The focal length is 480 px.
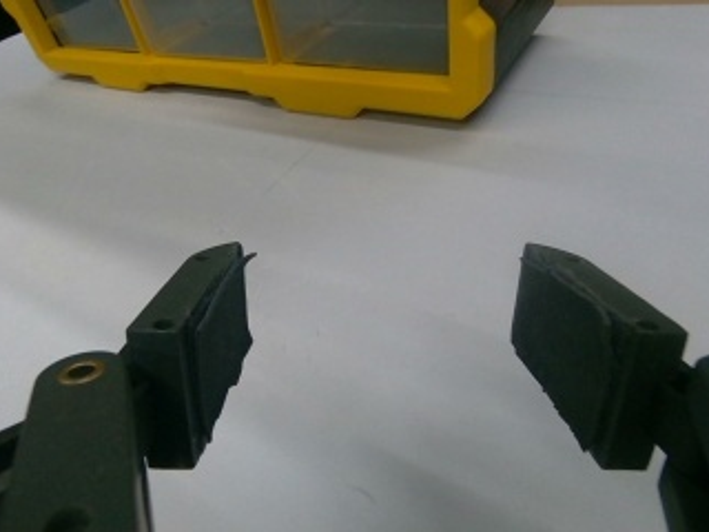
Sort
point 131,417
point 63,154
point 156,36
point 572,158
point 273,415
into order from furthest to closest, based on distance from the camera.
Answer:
point 156,36, point 63,154, point 572,158, point 273,415, point 131,417

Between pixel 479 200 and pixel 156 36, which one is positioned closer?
pixel 479 200

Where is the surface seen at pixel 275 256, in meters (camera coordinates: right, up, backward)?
(-0.034, 0.004, -0.209)

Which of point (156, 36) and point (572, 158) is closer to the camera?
point (572, 158)

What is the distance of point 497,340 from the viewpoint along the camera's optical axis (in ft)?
0.537

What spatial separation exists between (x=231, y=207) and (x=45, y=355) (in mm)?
104

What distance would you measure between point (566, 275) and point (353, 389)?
87mm

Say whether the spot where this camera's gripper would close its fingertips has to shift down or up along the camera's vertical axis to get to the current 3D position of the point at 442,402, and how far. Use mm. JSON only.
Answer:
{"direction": "down", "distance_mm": 36}

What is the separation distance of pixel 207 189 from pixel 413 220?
0.377 ft

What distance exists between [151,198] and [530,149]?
0.199 metres

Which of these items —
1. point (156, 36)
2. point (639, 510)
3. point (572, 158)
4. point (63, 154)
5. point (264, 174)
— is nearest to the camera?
point (639, 510)

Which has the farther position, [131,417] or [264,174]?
[264,174]

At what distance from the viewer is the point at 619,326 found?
0.244ft

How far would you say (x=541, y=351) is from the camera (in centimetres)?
9.5

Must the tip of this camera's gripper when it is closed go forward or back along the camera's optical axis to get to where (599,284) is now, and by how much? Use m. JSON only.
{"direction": "back", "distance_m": 0.028}

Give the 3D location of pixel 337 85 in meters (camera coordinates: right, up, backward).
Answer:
(-0.010, 0.102, -0.272)

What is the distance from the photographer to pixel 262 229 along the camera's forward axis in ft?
0.736

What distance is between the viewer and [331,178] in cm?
24.7

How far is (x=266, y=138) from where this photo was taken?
28.7cm

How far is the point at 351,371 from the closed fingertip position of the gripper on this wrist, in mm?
58

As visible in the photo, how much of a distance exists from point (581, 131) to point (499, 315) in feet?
0.430

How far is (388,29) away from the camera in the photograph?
252 mm

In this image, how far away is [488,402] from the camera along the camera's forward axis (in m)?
0.148

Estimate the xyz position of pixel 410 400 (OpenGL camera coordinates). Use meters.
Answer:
(0.018, -0.042, -0.152)

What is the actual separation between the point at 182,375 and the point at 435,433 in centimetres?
9.3

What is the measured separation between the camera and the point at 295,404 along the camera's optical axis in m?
0.155

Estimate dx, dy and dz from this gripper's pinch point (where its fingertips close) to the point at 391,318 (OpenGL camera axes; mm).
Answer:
(7, -12, -63)
